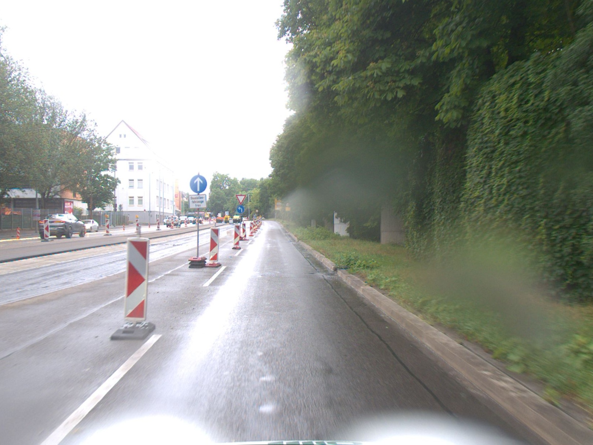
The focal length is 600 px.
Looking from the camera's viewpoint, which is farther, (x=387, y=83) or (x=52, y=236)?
(x=52, y=236)

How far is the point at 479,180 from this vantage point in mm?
11782

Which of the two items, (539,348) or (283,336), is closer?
(539,348)

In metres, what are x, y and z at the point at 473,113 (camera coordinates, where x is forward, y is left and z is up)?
(12.35, -3.63, 2.14)

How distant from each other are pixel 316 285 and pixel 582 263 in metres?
6.43

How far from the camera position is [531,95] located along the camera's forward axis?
1047 cm

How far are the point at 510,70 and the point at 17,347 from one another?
29.9 ft

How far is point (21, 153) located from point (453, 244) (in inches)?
1608

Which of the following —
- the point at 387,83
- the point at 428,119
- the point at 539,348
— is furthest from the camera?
the point at 428,119

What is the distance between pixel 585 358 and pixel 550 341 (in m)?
0.82

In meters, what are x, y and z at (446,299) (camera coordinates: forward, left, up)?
(9.67, -2.40, -1.17)

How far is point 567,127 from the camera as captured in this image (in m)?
9.89

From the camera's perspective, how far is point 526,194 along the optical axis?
10.5 m

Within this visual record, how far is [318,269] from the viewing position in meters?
19.9

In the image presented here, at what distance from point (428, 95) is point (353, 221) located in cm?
2845

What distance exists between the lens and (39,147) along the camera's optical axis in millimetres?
46846

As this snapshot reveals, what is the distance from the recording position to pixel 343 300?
480 inches

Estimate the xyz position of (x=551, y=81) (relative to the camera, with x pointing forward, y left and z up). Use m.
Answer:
(9.49, -4.01, 2.12)

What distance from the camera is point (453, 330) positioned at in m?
8.05

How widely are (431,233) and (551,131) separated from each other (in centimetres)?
1037

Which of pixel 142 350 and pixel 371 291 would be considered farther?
pixel 371 291

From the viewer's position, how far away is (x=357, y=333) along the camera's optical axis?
8.45 m

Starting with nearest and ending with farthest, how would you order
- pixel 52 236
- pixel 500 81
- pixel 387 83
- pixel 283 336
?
pixel 283 336 → pixel 500 81 → pixel 387 83 → pixel 52 236
